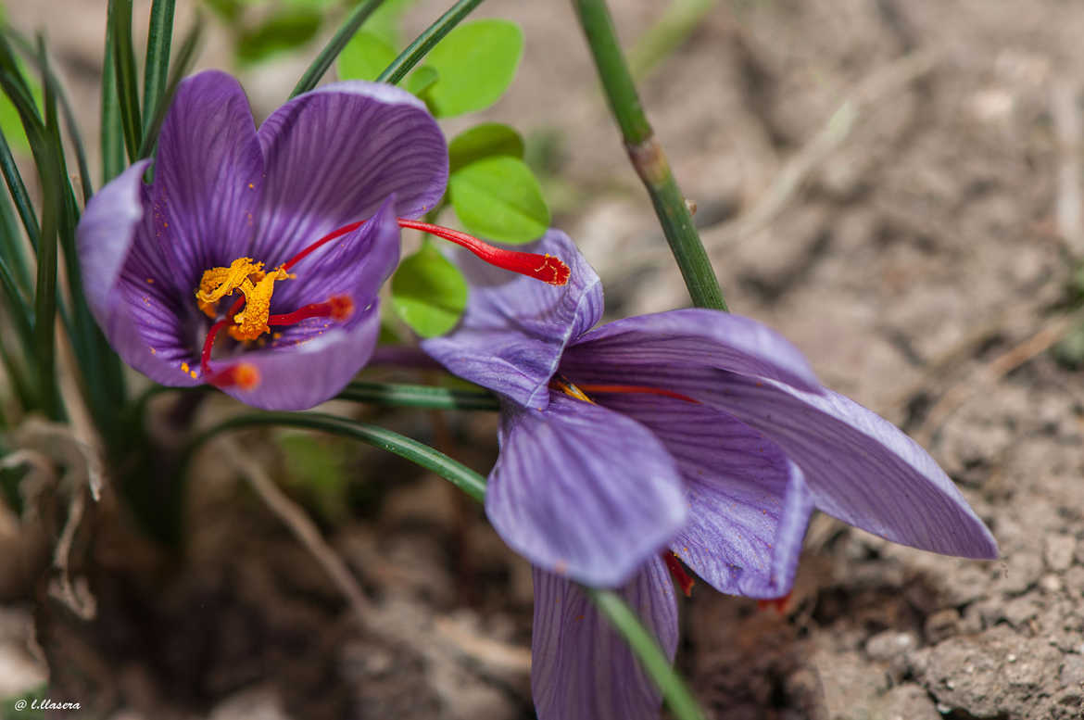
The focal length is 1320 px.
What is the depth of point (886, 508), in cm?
11.5
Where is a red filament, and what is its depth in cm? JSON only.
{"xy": [343, 305], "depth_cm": 10.9}
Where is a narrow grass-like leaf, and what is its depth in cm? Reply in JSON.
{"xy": [46, 266], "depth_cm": 11.5}
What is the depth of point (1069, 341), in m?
0.15
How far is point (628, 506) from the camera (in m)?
0.10
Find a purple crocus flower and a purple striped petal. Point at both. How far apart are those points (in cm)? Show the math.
Purple crocus flower: at (259, 237), depth ≈ 12.4 cm
Purple striped petal: at (836, 454), depth ≈ 11.4 cm
Difference across the image ≈ 5.6 cm
Depth difference = 12.4 - 11.4 = 1.0 cm
Total distance = √(difference across the image² + depth difference²) = √(5.6² + 1.0²) = 5.7 cm
